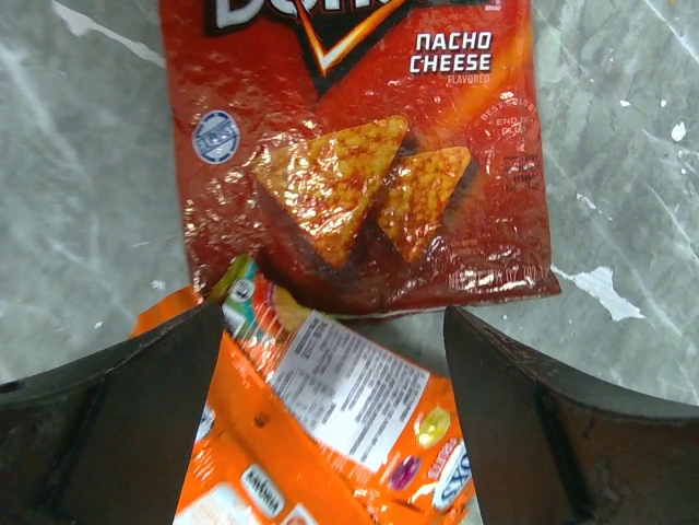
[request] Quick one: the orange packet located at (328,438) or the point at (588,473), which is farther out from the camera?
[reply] orange packet located at (328,438)
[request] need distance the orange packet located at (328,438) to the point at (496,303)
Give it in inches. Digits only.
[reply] 4.0
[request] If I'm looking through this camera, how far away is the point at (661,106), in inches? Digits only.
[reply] 7.8
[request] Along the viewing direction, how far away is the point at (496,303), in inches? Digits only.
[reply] 8.2
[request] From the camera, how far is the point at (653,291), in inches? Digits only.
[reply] 8.1
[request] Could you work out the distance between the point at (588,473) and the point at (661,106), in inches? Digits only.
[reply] 8.2
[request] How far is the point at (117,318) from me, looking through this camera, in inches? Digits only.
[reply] 8.7
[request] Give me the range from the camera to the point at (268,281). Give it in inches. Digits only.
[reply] 7.7
